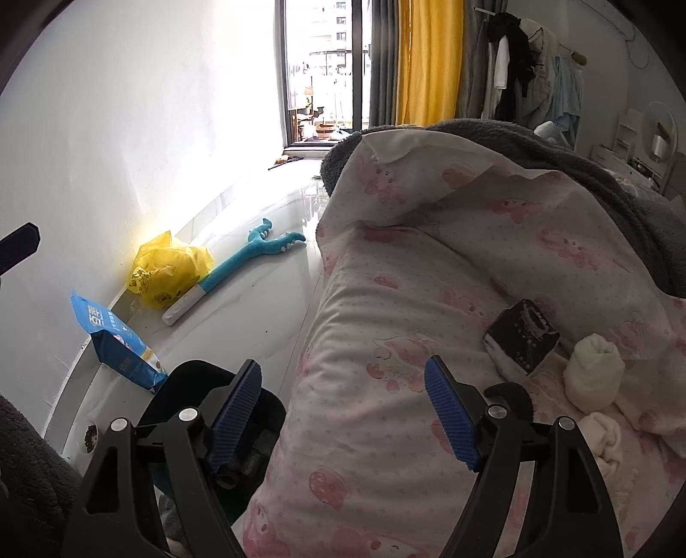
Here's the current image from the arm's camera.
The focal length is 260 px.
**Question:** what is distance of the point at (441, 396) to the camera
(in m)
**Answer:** Approximately 0.092 m.

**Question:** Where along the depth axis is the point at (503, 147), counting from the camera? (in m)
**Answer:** Approximately 0.228 m.

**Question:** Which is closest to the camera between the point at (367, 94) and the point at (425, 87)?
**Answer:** The point at (425, 87).

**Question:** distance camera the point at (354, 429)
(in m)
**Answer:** Approximately 0.156 m.

